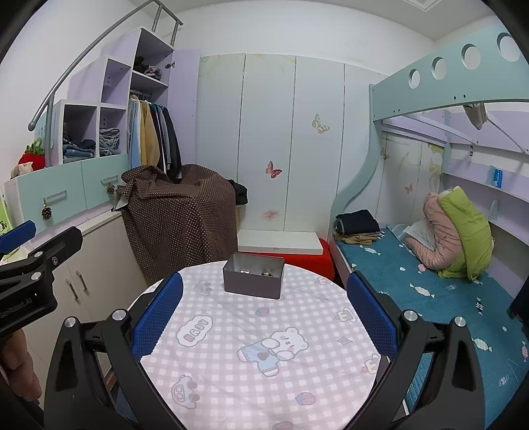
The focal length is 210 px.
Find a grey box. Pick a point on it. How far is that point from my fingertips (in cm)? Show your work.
Where the fingertips would meet: at (265, 271), depth ≈ 12.9 cm
Grey box: at (239, 275), depth ≈ 47.0 cm
Forward = object depth − fingertip depth = 47.0 − 12.9 = 34.1 cm
Right of the fingertips ≈ -5.9 cm
Down from the fingertips ≈ 10.6 cm
Straight-line distance = √(forward² + right² + down²) = √(34.1² + (-5.9)² + 10.6²) = 36.2 cm
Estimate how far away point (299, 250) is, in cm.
139.7
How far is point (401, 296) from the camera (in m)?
0.801
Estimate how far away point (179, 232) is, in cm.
89.5
